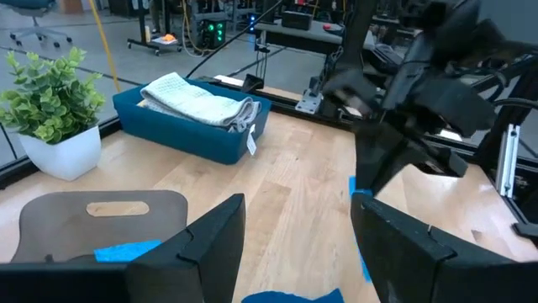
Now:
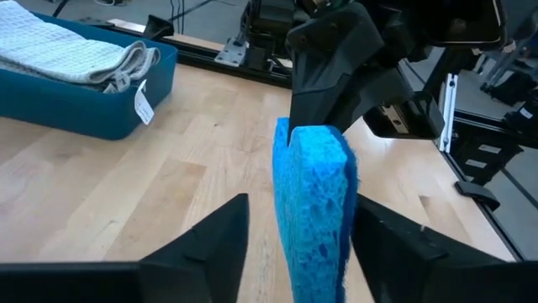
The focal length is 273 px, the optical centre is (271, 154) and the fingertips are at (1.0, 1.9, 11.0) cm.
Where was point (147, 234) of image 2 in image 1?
[255, 227]
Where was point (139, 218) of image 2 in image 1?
[249, 217]
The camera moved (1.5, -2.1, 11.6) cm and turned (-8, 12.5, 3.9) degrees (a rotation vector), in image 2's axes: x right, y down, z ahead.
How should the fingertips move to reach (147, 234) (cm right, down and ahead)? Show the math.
Match in image 1: (255, 227)
Lens distortion: small
With the camera's turn undone = (255, 227) rotated by (8, -12.5, -3.9) degrees = (199, 192)
Disparity in x = 199 - 147 = 52 px
Pixels from centre = 199 - 271 = -72 px
Depth = (focal length · move right - pixels from centre · move ahead) / disparity = (273 · 1.5 - (-72) · 11.6) / 52 = (409.5 - (-835.2)) / 52 = 1244.7 / 52 = 23.9 cm
Right of the camera = (x - centre x) · depth / focal length = (147 - 271) · 23.9 / 273 = -10.9 cm
Down from the camera = (y - centre y) · depth / focal length = (234 - 154) · 23.9 / 273 = 7.0 cm
Offset = (right, down, depth) - fingertips = (-10.9, 7.0, 23.9) - (1.0, 1.9, 11.0) = (-11.9, 5.1, 12.9) cm
Would closing now pinch that exact spot? no
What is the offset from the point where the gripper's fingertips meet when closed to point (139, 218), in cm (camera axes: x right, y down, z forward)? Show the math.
Match in image 1: (249, 217)
Lens distortion: small
With the camera's turn undone = (249, 217) rotated by (8, -12.5, -3.9) degrees = (191, 183)
Disparity in x = 191 - 139 = 52 px
Pixels from centre = 191 - 271 = -80 px
Depth = (focal length · move right - pixels from centre · move ahead) / disparity = (273 · 1.5 - (-80) · 11.6) / 52 = (409.5 - (-928)) / 52 = 1337.5 / 52 = 25.7 cm
Right of the camera = (x - centre x) · depth / focal length = (139 - 271) · 25.7 / 273 = -12.4 cm
Down from the camera = (y - centre y) · depth / focal length = (218 - 154) · 25.7 / 273 = 6.0 cm
Offset = (right, down, depth) - fingertips = (-12.4, 6.0, 25.7) - (1.0, 1.9, 11.0) = (-13.4, 4.1, 14.7) cm
Would closing now pinch that exact spot? no
